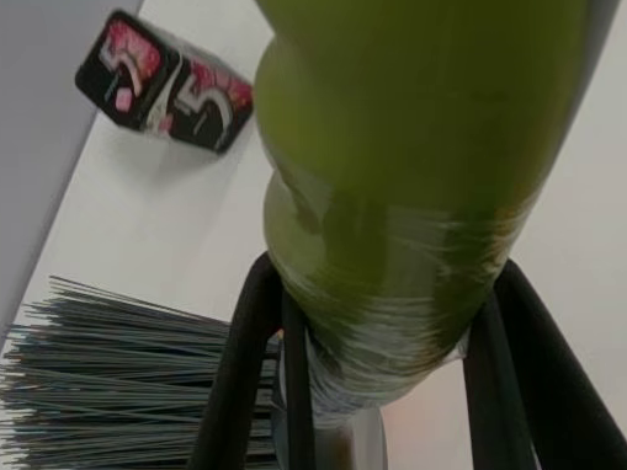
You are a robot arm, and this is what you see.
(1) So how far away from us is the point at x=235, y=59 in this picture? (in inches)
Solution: 17.5 in
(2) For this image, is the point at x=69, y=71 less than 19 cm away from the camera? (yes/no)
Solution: no
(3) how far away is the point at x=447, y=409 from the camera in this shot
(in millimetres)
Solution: 364 mm
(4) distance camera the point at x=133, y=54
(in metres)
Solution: 0.382 m
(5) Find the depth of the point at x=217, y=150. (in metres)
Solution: 0.433 m
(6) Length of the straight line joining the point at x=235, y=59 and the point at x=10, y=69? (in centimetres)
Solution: 12.2 cm
